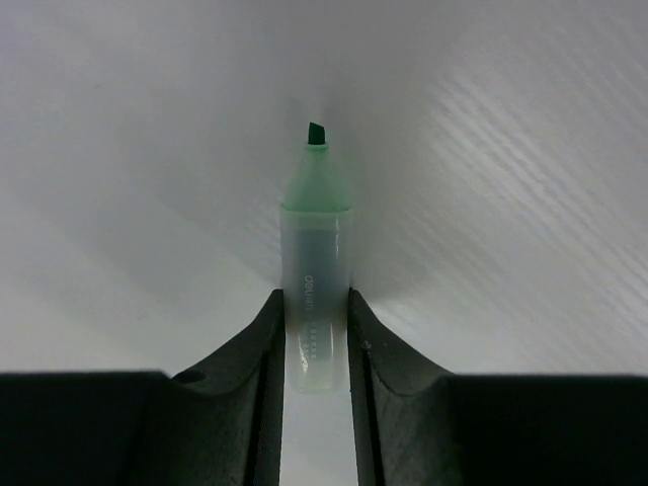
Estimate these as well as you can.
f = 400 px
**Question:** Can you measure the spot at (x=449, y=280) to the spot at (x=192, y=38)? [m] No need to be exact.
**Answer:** 0.12 m

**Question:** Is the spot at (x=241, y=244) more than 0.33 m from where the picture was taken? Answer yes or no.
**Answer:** No

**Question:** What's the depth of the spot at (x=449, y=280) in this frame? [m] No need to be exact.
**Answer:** 0.14 m

